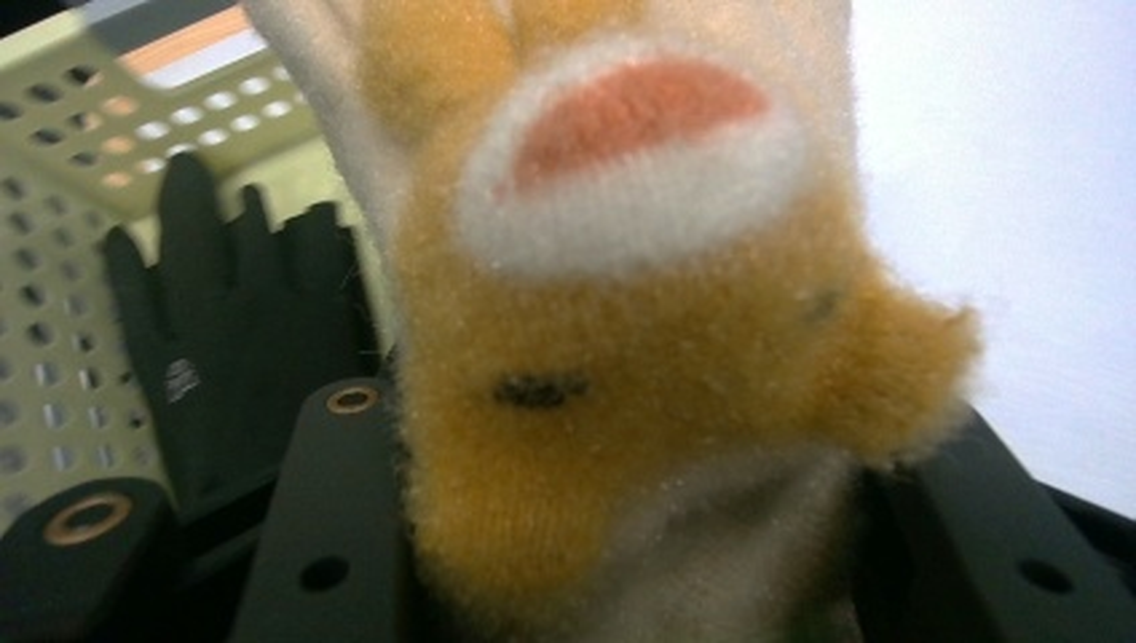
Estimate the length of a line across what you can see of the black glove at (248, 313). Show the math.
Actual size ≈ 9.2 cm
Edge pixels: (129, 353), (358, 278)
Apparent size = √((358 − 129)² + (353 − 278)²) = 241 px
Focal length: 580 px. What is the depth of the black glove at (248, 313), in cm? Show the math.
Distance from the camera = focal length × actual size ÷ apparent size = 580 × 9.2 ÷ 241 = 22.1 cm
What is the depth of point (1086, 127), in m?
0.24
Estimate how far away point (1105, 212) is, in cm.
23.0
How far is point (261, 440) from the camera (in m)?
0.20
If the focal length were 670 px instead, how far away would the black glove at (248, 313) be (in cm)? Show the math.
Distance from the camera = focal length × actual size ÷ apparent size = 670 × 9.2 ÷ 241 = 25.6 cm
